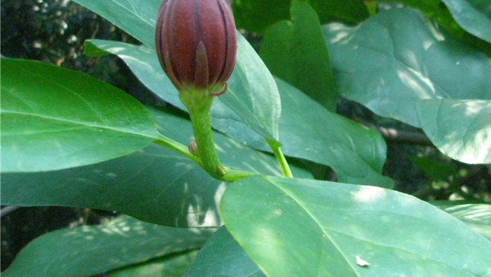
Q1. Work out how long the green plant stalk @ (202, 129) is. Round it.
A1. 2 centimetres

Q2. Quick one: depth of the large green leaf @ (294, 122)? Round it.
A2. 29 centimetres

